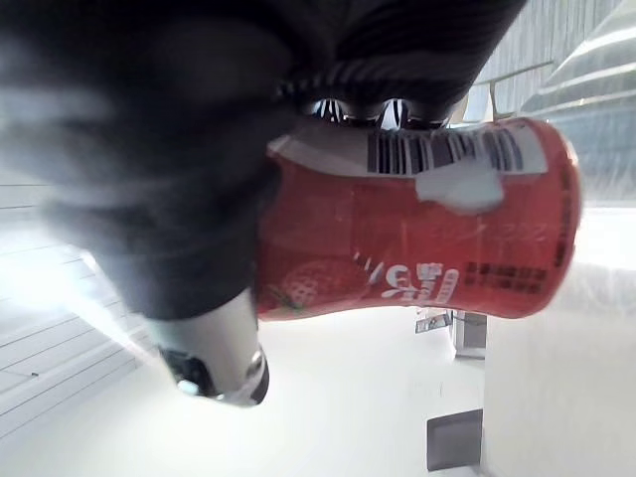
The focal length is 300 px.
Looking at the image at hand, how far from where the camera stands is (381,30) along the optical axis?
0.06m

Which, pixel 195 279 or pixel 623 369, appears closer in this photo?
pixel 195 279

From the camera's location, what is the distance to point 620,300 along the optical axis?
246 mm

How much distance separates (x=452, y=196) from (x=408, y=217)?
0.01m

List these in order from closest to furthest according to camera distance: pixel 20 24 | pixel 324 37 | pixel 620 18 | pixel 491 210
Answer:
pixel 20 24 < pixel 324 37 < pixel 491 210 < pixel 620 18

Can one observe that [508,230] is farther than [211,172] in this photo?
Yes

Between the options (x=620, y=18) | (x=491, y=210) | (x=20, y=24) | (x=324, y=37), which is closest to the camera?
(x=20, y=24)

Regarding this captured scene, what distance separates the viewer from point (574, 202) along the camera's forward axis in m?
0.08

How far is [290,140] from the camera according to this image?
87 mm

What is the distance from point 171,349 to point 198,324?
0.035 feet

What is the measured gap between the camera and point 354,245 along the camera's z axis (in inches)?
3.42

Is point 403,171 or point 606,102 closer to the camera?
point 403,171

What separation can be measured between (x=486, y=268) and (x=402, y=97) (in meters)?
0.06

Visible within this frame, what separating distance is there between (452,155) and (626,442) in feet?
1.12

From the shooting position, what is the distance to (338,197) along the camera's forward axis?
0.288 ft

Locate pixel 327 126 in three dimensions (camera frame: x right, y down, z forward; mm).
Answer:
(5, -38, 93)

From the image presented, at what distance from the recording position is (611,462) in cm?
26.4

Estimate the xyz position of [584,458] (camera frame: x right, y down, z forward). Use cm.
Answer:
(29.3, 22.3, 31.2)

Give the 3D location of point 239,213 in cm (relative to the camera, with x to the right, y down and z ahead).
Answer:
(-1.4, -0.8, 6.2)

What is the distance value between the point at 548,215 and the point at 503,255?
16 mm

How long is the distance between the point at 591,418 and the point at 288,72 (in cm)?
42.8

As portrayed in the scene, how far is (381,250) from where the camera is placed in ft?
0.29

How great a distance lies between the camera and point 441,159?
86 mm
